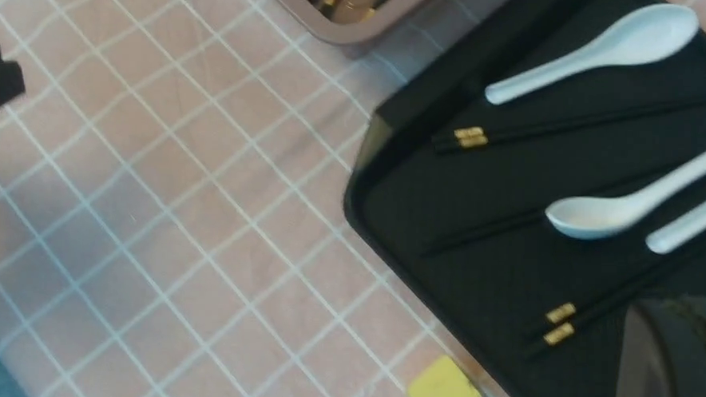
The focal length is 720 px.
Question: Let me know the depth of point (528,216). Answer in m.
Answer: 0.511

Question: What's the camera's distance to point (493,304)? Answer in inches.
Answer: 19.6

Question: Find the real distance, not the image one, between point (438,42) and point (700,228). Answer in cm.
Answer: 24.5

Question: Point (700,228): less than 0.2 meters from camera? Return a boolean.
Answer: False

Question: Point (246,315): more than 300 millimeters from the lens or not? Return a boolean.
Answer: True

